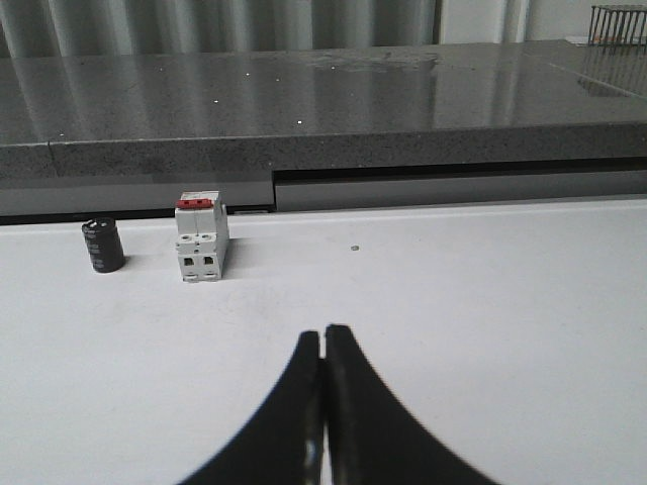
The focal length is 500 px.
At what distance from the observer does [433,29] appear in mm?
1021

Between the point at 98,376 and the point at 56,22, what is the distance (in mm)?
905

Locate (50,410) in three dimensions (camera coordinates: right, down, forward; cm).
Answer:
(-18.2, 12.1, 33.8)

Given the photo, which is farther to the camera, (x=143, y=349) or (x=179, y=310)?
(x=179, y=310)

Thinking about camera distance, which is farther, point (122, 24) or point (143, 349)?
point (122, 24)

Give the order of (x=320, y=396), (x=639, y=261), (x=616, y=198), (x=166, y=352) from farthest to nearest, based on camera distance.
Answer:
(x=616, y=198) > (x=639, y=261) > (x=166, y=352) > (x=320, y=396)

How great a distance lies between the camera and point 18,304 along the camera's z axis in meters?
0.449

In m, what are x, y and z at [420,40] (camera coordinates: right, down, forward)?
(0.205, -0.390, 1.029)

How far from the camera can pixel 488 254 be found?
0.491 metres

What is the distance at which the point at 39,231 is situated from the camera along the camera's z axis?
570 mm

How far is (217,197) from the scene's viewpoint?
468mm

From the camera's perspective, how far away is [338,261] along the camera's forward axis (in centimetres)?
49.0

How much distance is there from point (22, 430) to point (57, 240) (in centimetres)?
27.3

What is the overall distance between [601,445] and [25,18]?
1179mm

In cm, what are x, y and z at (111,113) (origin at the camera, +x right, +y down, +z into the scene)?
(-26.2, -14.7, 63.0)

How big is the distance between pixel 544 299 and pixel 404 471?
406 mm

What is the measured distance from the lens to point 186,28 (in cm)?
102.7

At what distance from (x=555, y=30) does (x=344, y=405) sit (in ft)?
3.746

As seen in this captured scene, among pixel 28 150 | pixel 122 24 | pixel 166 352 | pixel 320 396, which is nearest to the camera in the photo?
pixel 320 396

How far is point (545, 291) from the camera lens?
435 millimetres

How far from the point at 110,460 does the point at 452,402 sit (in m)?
0.217

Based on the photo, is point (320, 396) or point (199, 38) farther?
point (199, 38)

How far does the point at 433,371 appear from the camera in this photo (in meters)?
0.356
